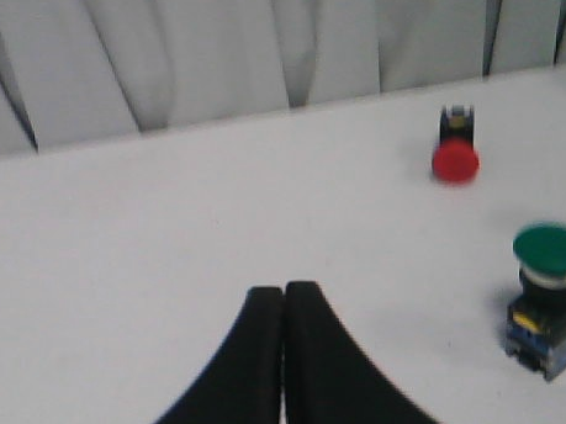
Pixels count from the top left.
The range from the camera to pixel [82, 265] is 47cm.
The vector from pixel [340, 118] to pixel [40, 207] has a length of 31cm.
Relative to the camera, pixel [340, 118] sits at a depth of 63cm.
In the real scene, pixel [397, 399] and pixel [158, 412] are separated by 29cm, point to point.
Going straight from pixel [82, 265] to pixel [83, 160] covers 19cm.
